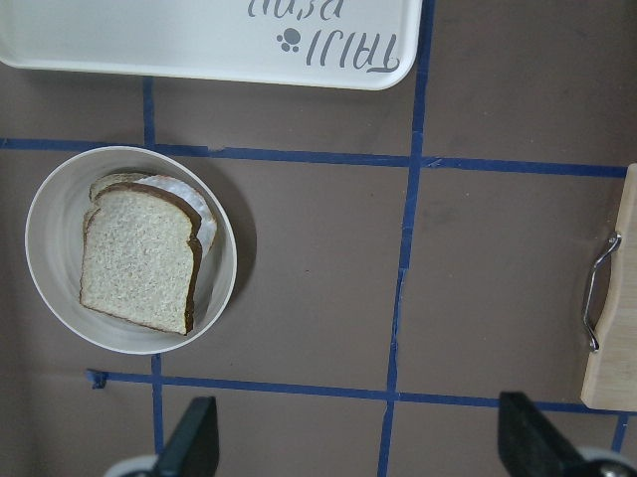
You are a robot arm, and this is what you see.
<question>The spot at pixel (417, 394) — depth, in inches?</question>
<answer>Around 18.7 in</answer>
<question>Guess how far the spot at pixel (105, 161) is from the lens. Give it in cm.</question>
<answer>Around 42.0 cm</answer>
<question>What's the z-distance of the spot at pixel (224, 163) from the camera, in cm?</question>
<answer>Around 43.1 cm</answer>
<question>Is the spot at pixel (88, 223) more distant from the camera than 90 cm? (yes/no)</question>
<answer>No</answer>
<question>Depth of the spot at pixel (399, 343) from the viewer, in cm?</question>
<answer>Around 46.2 cm</answer>
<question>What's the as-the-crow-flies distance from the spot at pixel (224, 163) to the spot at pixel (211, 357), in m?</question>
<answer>Around 0.199 m</answer>
